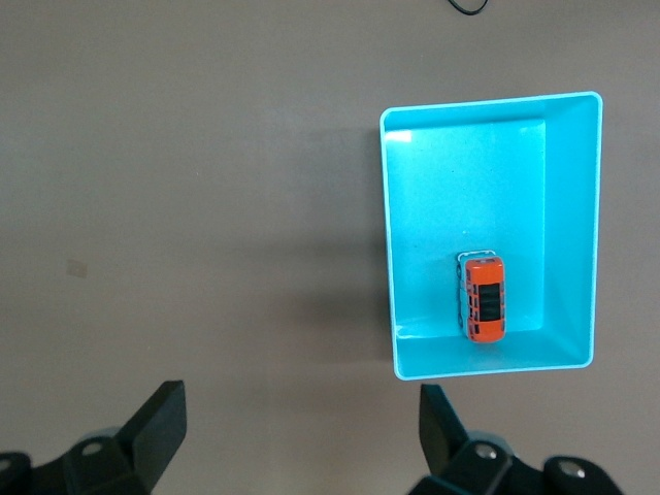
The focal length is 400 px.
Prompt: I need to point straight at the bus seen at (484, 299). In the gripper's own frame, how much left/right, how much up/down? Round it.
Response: Right by 21 cm / down by 5 cm

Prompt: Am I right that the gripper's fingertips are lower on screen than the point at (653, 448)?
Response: No

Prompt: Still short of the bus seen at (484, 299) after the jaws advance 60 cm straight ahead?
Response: No

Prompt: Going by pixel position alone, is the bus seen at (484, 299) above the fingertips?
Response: Yes

